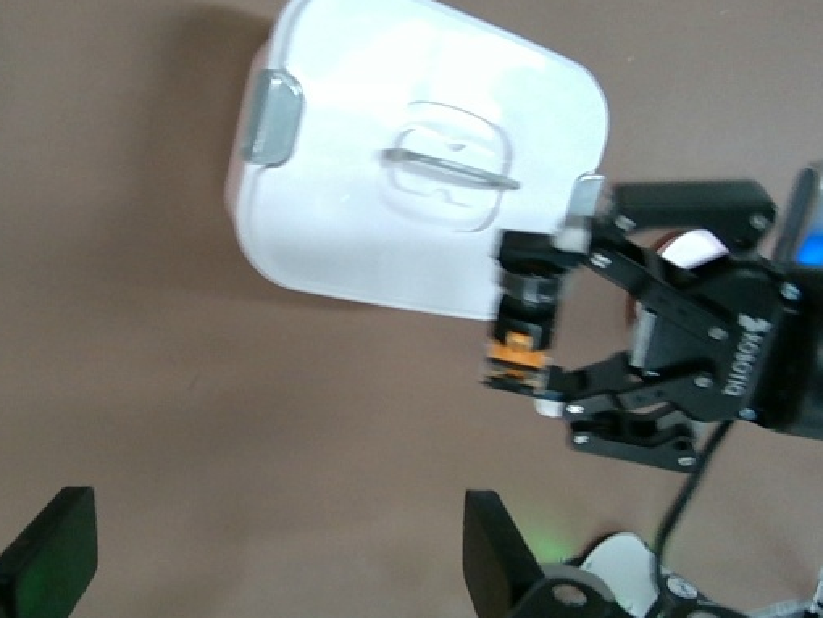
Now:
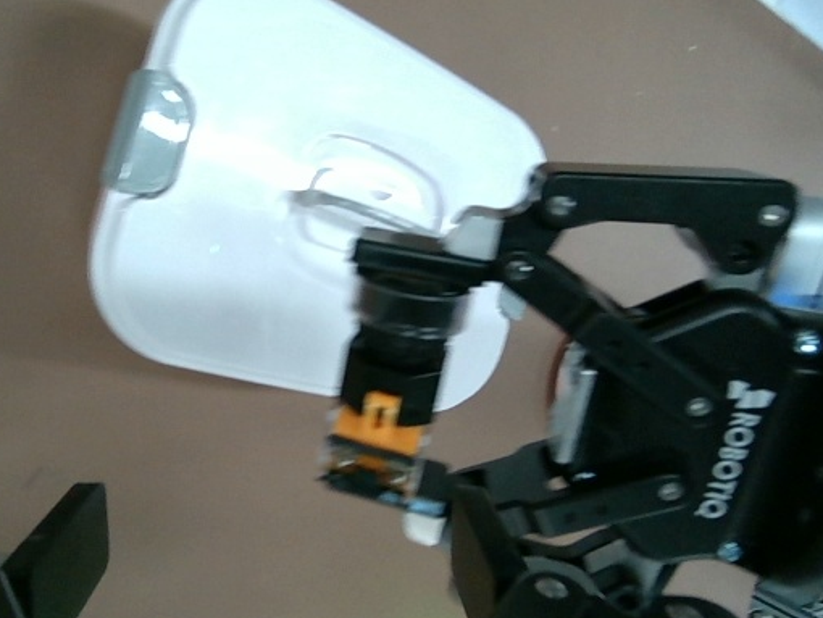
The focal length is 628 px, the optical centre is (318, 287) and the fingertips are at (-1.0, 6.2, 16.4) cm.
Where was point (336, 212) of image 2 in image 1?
[418, 165]
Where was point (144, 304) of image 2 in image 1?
[278, 248]
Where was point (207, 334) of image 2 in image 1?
[326, 267]
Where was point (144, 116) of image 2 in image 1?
[268, 107]
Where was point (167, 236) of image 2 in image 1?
[290, 195]
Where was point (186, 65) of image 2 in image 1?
[297, 61]
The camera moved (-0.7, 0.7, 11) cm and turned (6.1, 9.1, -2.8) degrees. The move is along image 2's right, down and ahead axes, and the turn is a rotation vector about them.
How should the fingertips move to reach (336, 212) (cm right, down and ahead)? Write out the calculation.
Same point in image 1: (418, 165)
Lens distortion: small
Without the rotation = (418, 165) rotated by (-6.1, -9.1, 2.8) degrees = (321, 237)
Parallax in y = 237 - 212 = 25 px
Pixels from centre = 237 - 287 = -50 px
Depth = (focal length * move down - pixels from centre * move ahead) / parallax = (628 * 0.7 - (-50) * 11) / 25 = (439.6 - (-550)) / 25 = 989.6 / 25 = 39.6 cm
Right of the camera = (x - centre x) * depth / focal length = (336 - 318) * 39.6 / 628 = 1.1 cm
Down from the camera = (y - centre y) * depth / focal length = (212 - 287) * 39.6 / 628 = -4.7 cm
From the fingertips = (right, down, depth) - fingertips = (1.1, -4.7, 39.6) - (-1.0, 6.2, 16.4) = (2.1, -10.9, 23.2) cm
Between the fingers? no
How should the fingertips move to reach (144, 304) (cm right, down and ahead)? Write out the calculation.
Same point in image 1: (278, 248)
Lens distortion: small
Without the rotation = (278, 248) rotated by (-6.1, -9.1, 2.8) degrees = (176, 310)
Parallax in x = 176 - 144 = 32 px
Pixels from centre = 176 - 318 = -142 px
Depth = (focal length * move right - pixels from centre * move ahead) / parallax = (628 * (-0.7) - (-142) * 11) / 32 = (-439.6 - (-1562)) / 32 = 1122.4 / 32 = 35.1 cm
Right of the camera = (x - centre x) * depth / focal length = (144 - 318) * 35.1 / 628 = -9.7 cm
Down from the camera = (y - centre y) * depth / focal length = (304 - 287) * 35.1 / 628 = 1.0 cm
From the fingertips = (right, down, depth) - fingertips = (-9.7, 1.0, 35.1) - (-1.0, 6.2, 16.4) = (-8.7, -5.2, 18.7) cm
Between the fingers? no
